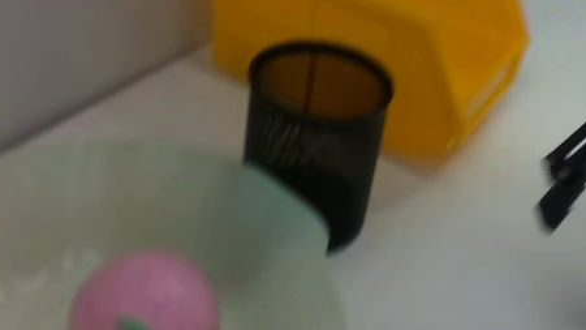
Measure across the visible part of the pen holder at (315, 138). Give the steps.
Real size ≈ 7.5 cm
Edge pixels: (247, 130), (376, 159)
Apparent size = √((376 − 247)² + (159 − 130)²) = 132 px
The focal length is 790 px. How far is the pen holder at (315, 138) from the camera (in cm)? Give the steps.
Distance = focal length × real size / apparent size = 790 × 7.5 / 132 = 44.9 cm
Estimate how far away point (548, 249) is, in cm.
50.7
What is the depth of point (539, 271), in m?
0.489
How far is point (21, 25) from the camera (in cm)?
47.1
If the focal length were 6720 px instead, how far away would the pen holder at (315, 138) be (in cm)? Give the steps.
Distance = focal length × real size / apparent size = 6720 × 7.5 / 132 = 381.8 cm
